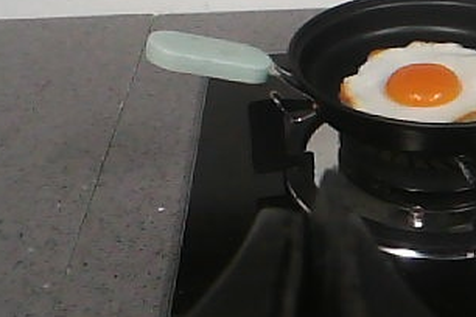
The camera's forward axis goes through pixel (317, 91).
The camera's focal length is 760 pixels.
Input: What is the camera-relative position of the pan handle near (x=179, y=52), in inches, with the axes x right, y down, z forward?
Output: (-2.7, -0.8, 14.9)
Input: Locate the egg in 3D relative to the camera. Output x, y, z in inches, where the axes are x right, y down, z forward.
Output: (2.4, -0.2, 16.6)
